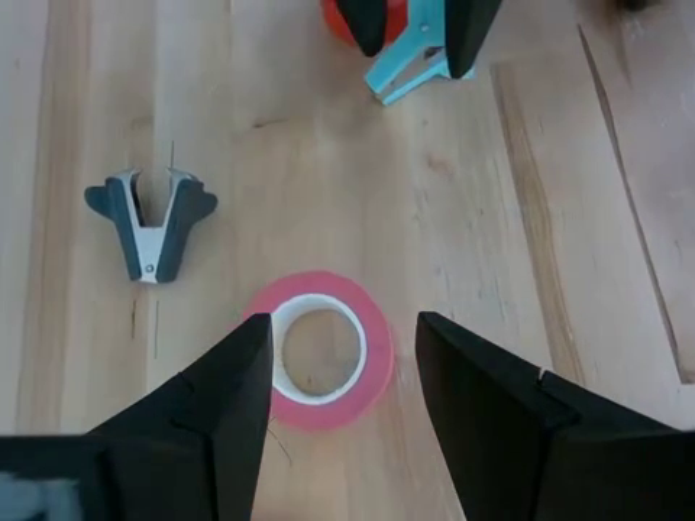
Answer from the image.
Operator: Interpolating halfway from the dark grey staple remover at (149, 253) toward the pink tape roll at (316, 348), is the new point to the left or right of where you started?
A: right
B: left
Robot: A
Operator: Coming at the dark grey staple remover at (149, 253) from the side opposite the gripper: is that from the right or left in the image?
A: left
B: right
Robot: A
